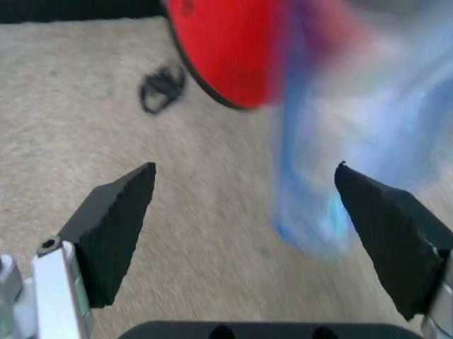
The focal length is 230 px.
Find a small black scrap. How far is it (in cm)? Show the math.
Pixel: (161, 87)
Edges: (140, 102), (184, 72)
Size in pixels = sqrt((184 - 140)**2 + (102 - 72)**2) = 53 px
Actual size ~ 9.3 cm
Depth = focal length * actual size / size in pixels = 230 * 9.3 / 53 = 40.4 cm
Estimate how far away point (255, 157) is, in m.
0.41
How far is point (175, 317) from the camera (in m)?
0.30
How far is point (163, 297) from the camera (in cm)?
30.3
